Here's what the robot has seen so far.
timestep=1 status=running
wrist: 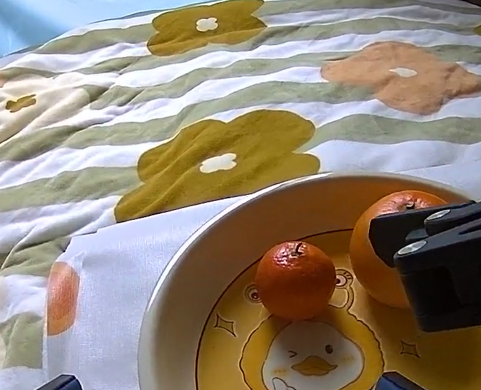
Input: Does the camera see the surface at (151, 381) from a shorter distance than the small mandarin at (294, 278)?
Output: yes
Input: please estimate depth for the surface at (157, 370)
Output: 7 inches
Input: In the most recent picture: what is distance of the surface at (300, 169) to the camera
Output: 24 inches
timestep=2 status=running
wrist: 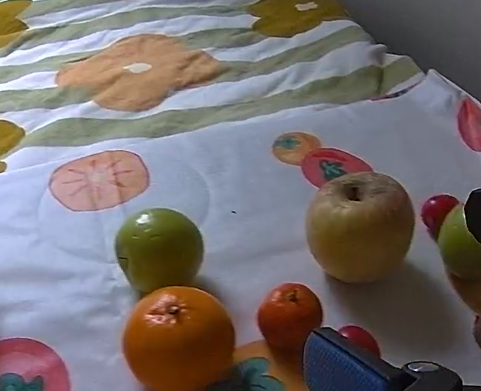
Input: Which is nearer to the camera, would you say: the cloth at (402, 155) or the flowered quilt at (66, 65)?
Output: the cloth
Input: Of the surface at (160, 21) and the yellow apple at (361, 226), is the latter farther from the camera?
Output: no
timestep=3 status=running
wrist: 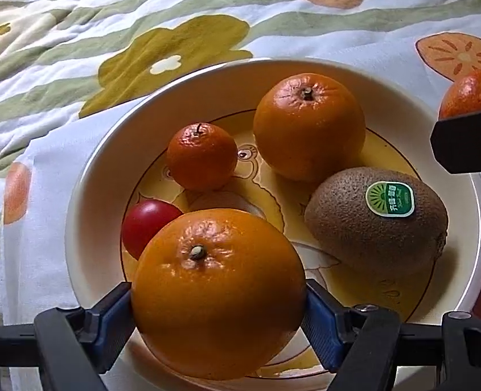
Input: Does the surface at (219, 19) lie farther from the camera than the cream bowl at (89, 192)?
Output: yes
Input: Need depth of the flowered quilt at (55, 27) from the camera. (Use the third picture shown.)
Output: 30 inches
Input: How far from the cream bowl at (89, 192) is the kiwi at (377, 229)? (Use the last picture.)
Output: 5 inches
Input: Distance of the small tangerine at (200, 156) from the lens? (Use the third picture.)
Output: 8 inches
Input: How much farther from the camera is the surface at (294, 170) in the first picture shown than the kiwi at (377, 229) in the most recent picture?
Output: 17 inches
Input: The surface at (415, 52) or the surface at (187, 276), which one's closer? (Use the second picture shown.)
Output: the surface at (187, 276)
